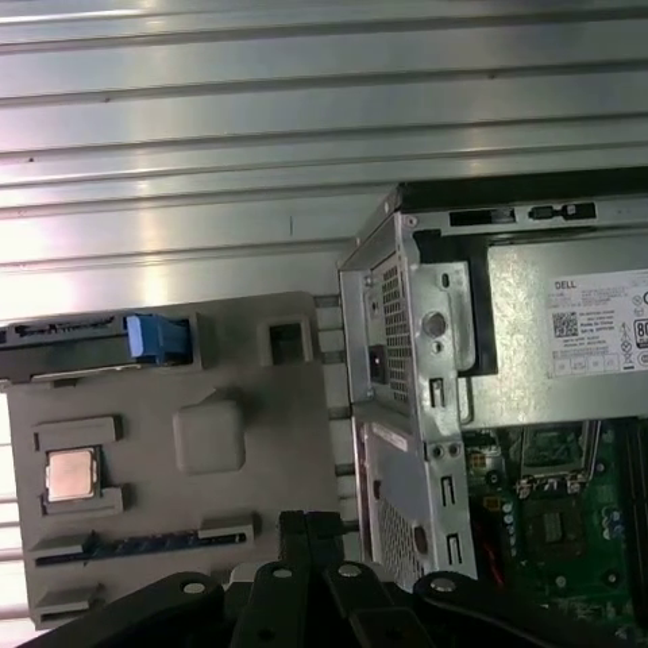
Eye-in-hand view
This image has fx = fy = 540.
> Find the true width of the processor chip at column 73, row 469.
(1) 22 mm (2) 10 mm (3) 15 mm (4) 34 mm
4
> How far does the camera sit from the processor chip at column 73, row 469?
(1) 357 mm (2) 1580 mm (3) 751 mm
1
